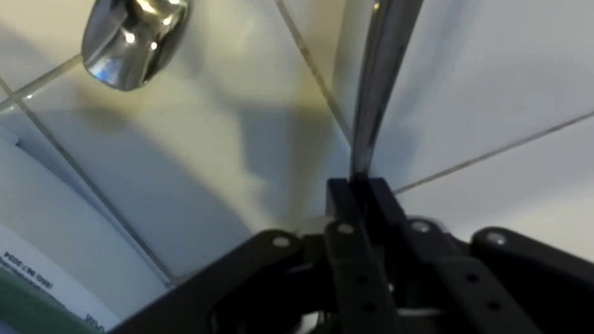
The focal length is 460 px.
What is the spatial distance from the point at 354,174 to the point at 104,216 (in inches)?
4.44

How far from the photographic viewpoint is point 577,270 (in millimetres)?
110

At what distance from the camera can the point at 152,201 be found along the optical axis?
0.682 ft

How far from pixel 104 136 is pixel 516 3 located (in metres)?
0.166

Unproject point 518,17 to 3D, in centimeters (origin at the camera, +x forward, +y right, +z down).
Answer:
(16.4, 7.8, -5.3)

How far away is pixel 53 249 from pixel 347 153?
0.390 feet

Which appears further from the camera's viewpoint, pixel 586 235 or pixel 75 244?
pixel 586 235

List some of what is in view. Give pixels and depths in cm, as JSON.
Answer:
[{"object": "tiled desk", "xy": [537, 56], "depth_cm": 17.1}]

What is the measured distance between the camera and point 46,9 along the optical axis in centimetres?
16.3

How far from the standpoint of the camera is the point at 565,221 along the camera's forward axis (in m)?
0.211

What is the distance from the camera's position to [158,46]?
155 mm

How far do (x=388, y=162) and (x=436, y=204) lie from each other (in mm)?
32

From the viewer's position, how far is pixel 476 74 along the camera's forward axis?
175mm

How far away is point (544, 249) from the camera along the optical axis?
0.120m

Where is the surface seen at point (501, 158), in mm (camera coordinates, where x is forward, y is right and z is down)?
(194, 85, -4)

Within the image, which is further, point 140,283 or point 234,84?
point 140,283

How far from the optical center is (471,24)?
0.165 metres

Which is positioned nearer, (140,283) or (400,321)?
(400,321)
